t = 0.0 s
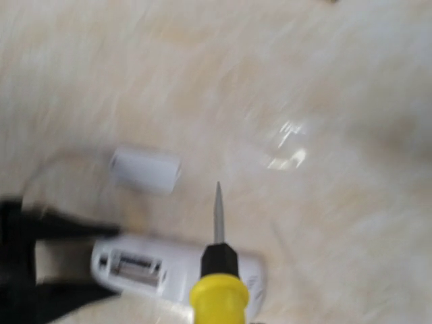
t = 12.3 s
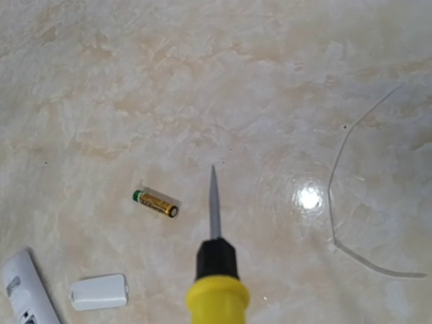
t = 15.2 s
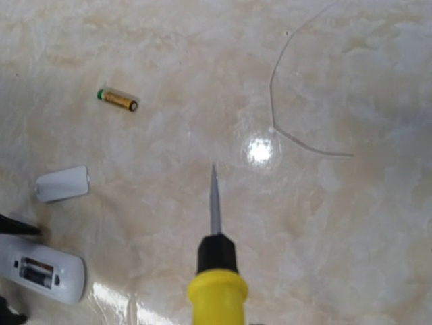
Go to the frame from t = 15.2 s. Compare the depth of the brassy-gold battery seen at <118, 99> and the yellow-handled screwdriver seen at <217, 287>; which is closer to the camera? the yellow-handled screwdriver
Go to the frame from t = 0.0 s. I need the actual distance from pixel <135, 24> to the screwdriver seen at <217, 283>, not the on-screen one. 27.7 centimeters
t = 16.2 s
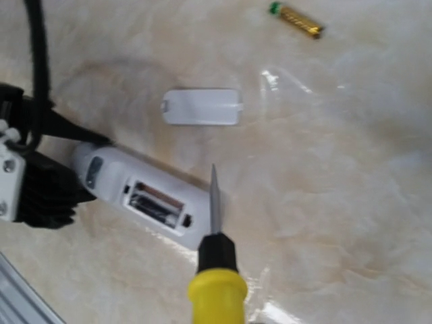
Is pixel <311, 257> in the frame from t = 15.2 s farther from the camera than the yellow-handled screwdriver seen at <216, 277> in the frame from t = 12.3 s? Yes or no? yes
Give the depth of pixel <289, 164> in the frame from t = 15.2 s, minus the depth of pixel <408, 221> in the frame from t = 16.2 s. 4.1 centimeters
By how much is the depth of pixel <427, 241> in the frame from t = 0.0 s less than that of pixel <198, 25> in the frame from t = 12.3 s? 12.7 centimeters
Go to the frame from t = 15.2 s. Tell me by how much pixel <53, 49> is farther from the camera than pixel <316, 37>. 9.3 centimeters
